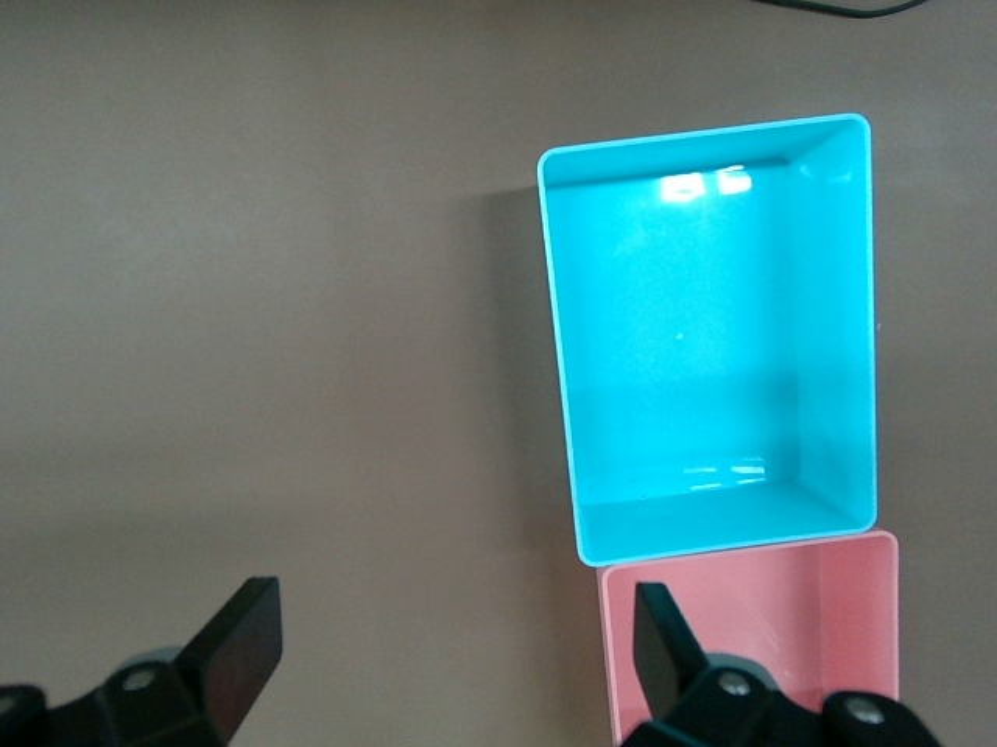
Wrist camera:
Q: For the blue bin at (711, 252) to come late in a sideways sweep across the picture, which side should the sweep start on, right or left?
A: left
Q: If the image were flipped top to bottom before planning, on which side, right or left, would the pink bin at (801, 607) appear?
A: right
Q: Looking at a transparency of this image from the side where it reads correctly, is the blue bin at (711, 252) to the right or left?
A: right
